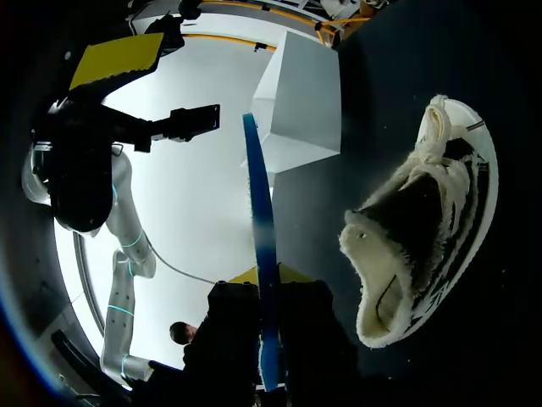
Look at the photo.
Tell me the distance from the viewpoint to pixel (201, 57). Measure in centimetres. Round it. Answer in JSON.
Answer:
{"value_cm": 122}
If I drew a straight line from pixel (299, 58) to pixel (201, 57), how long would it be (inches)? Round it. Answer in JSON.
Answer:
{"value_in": 65}
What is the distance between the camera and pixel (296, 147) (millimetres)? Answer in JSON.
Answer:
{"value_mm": 324}
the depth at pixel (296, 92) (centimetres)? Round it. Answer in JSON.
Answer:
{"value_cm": 28}
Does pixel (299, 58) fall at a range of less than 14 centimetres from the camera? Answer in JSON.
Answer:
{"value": false}
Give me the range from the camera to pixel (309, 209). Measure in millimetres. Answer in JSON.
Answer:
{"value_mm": 406}
